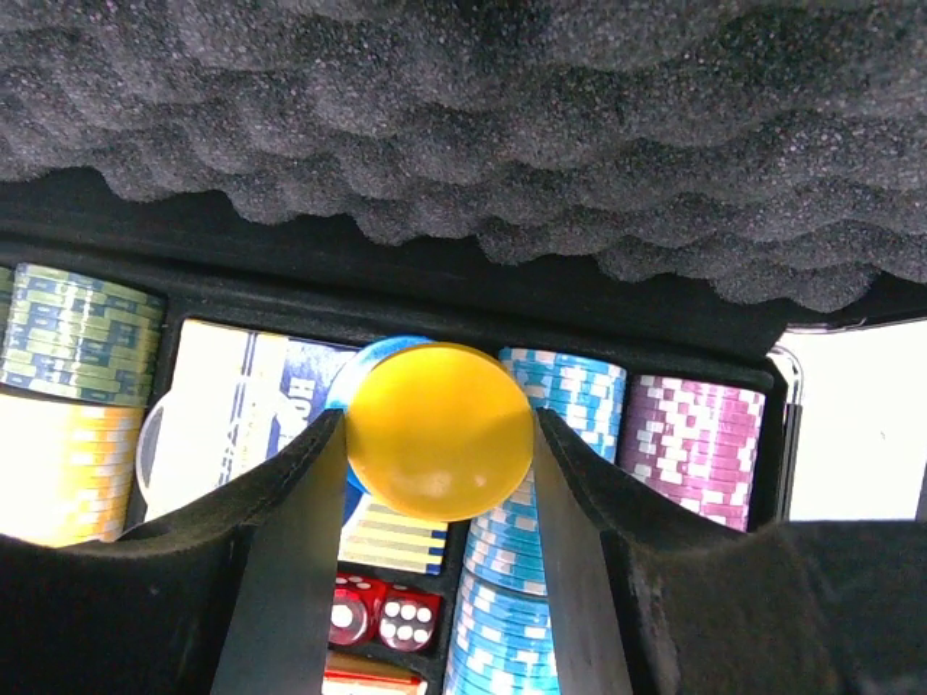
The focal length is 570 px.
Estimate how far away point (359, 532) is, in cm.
17.3
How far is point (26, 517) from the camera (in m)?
0.151
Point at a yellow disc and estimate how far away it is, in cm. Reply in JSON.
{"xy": [439, 420], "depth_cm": 14.0}
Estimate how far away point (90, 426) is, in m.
0.157
